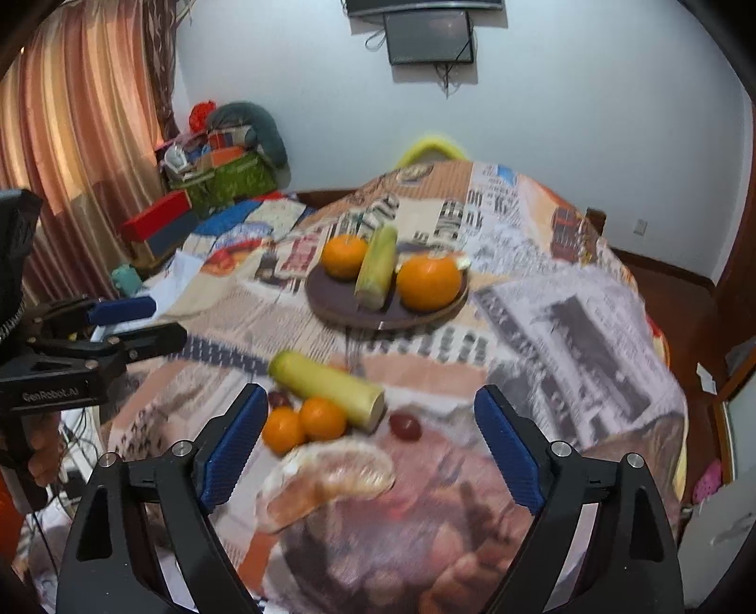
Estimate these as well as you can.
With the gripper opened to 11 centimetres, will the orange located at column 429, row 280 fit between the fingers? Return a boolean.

True

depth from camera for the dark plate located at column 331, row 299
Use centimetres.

Estimated at 33.6 centimetres.

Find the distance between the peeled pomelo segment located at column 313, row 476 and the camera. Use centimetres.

The depth is 17.0 centimetres.

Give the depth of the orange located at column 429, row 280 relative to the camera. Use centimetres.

About 27.3 centimetres.

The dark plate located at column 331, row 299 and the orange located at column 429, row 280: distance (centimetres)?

They're about 11.9 centimetres apart.

